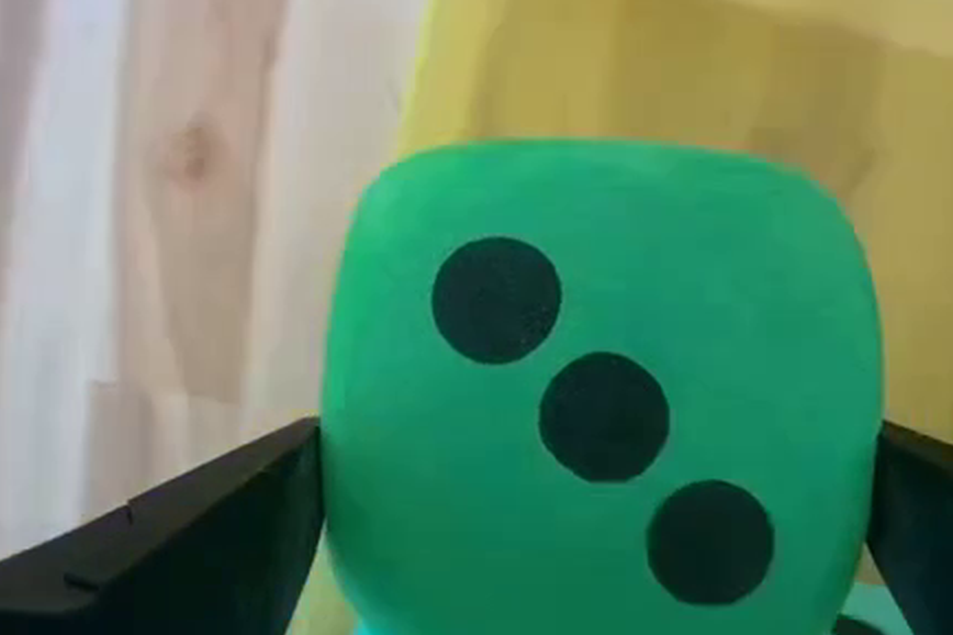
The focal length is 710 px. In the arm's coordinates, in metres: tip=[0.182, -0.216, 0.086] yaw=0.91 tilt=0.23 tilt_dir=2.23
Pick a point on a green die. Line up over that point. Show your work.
Green die: pixel (598, 411)
Where the gripper would land: (592, 442)
Gap right in the picture ≈ -0.002 m
Gap up in the picture ≈ 0.009 m
Picture right, in the arm's axes = (cos(yaw), sin(yaw)) = (cos(0.91), sin(0.91)) = (0.614, 0.790)
Picture up, in the arm's axes = (-sin(yaw), cos(yaw)) = (-0.790, 0.614)
Move = gap right × picture right + gap up × picture up = -0.002 × (0.614, 0.790) + 0.009 × (-0.790, 0.614) = (-0.008, 0.004) m
Target = tip + move = (0.182, -0.216) + (-0.008, 0.004) = (0.174, -0.212) m
Distance to move = √((-0.008)² + 0.004²) = 0.009 m
Lined up to begin with (within 0.02 m)? 0.009 < 0.02, so yes
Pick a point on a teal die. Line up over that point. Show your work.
Teal die: pixel (521, 543)
Where the gripper would land: (592, 442)
Gap right in the picture ≈ -0.012 m
Gap up in the picture ≈ -0.009 m
Picture right, in the arm's axes = (cos(yaw), sin(yaw)) = (cos(0.91), sin(0.91)) = (0.614, 0.790)
Picture up, in the arm's axes = (-sin(yaw), cos(yaw)) = (-0.790, 0.614)
Move = gap right × picture right + gap up × picture up = -0.012 × (0.614, 0.790) + (-0.009) × (-0.790, 0.614) = (0.000, -0.015) m
Target = tip + move = (0.182, -0.216) + (0.000, -0.015) = (0.182, -0.231) m
Distance to move = √(0.000² + (-0.015)²) = 0.015 m
Lined up to begin with (within 0.02 m)? 0.015 < 0.02, so yes
